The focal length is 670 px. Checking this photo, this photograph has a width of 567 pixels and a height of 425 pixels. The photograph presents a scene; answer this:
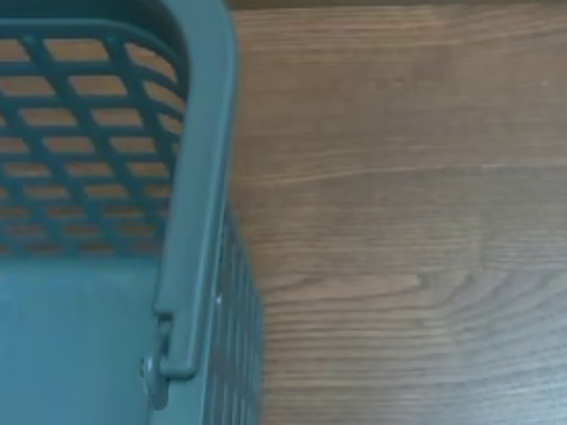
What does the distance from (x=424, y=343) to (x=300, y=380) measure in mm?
91

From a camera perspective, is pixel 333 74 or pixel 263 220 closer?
pixel 263 220

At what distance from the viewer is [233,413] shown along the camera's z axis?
359 millimetres

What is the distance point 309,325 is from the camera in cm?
48.7

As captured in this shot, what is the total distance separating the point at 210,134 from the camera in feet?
0.78

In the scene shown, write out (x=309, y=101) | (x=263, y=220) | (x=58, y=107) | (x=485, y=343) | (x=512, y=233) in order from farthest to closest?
(x=309, y=101), (x=263, y=220), (x=512, y=233), (x=485, y=343), (x=58, y=107)

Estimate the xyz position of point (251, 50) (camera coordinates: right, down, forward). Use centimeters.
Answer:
(-2.4, -13.8, 60.4)

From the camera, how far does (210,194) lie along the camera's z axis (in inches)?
9.02

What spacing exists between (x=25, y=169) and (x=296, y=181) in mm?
187

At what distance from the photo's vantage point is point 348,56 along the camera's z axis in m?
0.58

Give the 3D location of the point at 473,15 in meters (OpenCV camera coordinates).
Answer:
(0.167, -0.173, 0.581)

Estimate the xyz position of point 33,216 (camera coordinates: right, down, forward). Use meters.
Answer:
(-0.159, 0.004, 0.478)

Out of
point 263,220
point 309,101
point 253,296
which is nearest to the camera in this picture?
point 253,296

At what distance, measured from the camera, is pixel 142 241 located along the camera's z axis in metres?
0.49

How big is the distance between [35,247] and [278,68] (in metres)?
0.24

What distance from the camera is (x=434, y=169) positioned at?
52.3 centimetres

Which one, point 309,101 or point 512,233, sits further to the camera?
point 309,101

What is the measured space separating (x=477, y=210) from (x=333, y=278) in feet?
0.40

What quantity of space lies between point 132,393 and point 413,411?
0.20 metres

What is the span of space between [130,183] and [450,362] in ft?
0.79

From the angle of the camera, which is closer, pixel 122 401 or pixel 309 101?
pixel 122 401

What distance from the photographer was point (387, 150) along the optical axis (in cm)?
53.8

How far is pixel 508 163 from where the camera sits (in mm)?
513
